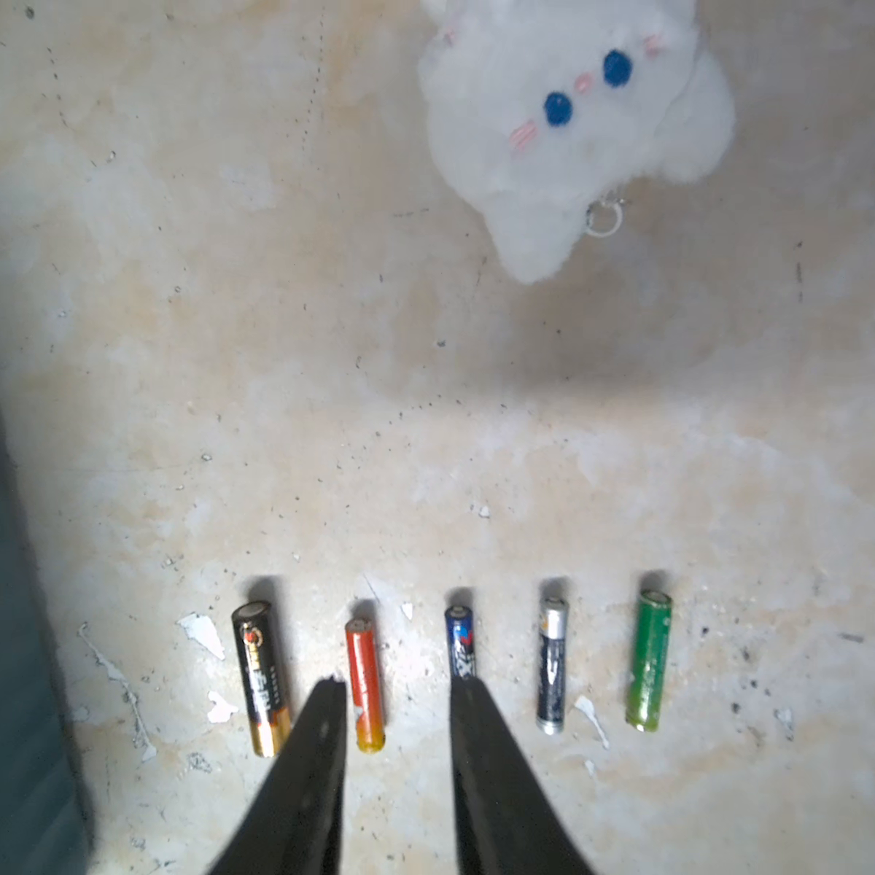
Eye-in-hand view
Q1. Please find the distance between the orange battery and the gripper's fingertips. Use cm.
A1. 8.2 centimeters

